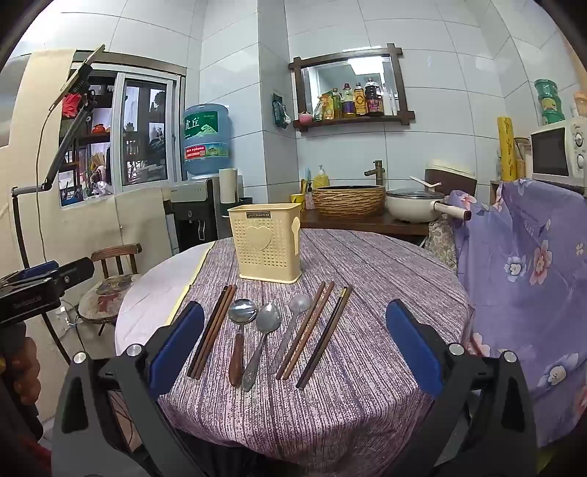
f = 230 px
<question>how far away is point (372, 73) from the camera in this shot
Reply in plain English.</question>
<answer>About 1082 millimeters.</answer>
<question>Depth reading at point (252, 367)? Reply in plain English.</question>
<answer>Its depth is about 236 millimeters.</answer>
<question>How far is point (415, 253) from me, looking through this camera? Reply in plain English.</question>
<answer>Estimated at 551 millimeters.</answer>
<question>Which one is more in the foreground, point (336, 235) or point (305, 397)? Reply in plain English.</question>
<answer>I'd say point (305, 397).</answer>
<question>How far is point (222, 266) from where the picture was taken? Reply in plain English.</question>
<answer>563 millimeters from the camera.</answer>
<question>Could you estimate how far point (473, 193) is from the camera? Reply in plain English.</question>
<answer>Roughly 861 millimeters.</answer>
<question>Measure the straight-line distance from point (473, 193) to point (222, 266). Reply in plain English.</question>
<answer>Around 1175 millimeters.</answer>
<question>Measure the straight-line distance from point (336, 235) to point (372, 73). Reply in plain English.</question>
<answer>Roughly 1117 millimeters.</answer>
